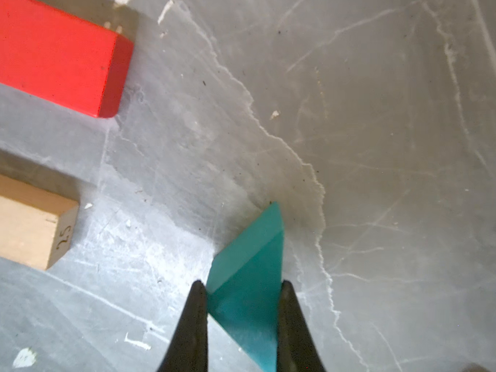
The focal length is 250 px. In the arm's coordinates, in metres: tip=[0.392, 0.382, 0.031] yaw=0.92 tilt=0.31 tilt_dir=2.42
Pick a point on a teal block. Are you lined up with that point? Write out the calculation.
Teal block: pixel (243, 285)
Going straight down, the gripper lands at: (233, 294)
Gap right in the picture ≈ 0.004 m
Gap up in the picture ≈ 0.010 m
Picture right, in the arm's axes = (cos(yaw), sin(yaw)) = (cos(0.92), sin(0.92)) = (0.606, 0.796)
Picture up, in the arm's axes = (-sin(yaw), cos(yaw)) = (-0.796, 0.606)
Move = gap right × picture right + gap up × picture up = 0.004 × (0.606, 0.796) + 0.010 × (-0.796, 0.606) = (-0.006, 0.009) m
Target = tip + move = (0.392, 0.382) + (-0.006, 0.009) = (0.386, 0.391) m
Distance to move = √((-0.006)² + 0.009²) = 0.011 m
Lined up (within 0.02 m)? 0.011 < 0.02, so yes
